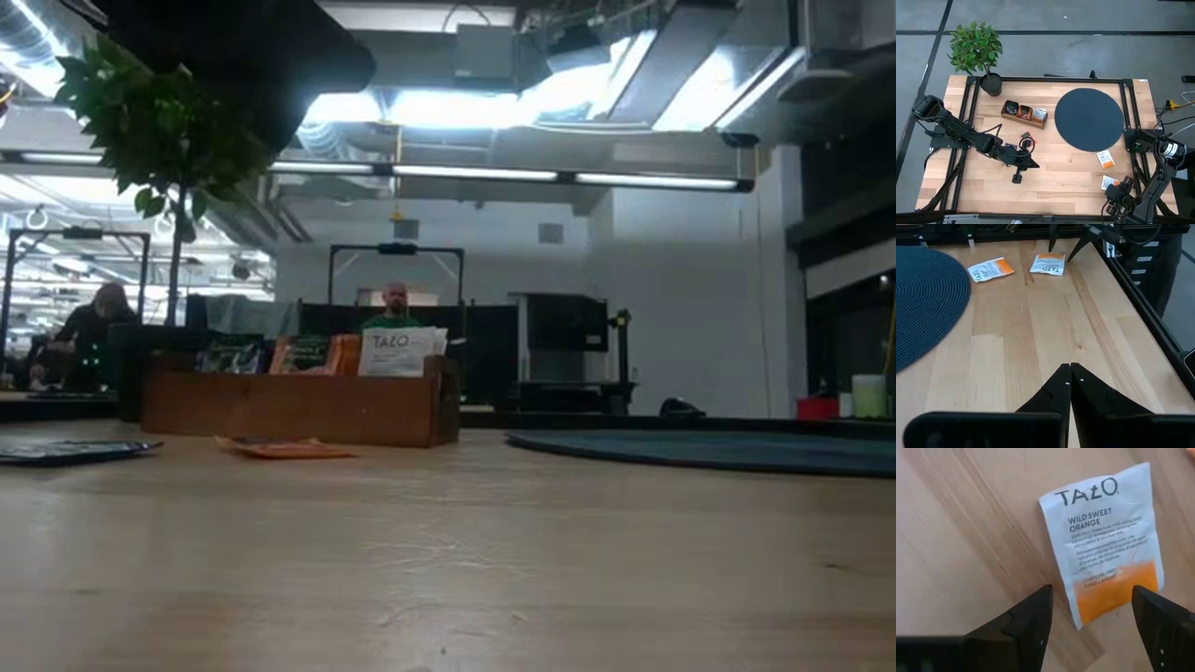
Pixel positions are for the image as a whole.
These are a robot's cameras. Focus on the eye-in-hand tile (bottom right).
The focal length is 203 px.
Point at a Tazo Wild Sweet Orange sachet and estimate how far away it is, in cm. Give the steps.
Position in the image: (1104, 541)
Edges: (1092, 477), (1128, 601)
Size in pixels = √((1128 - 1092)² + (601 - 477)²) = 129 px
Actual size ≈ 7.2 cm
Depth = focal length × actual size / size in pixels = 203 × 7.2 / 129 = 11.3 cm
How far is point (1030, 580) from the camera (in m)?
0.106
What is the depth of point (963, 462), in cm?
9.2
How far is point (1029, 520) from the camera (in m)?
0.103
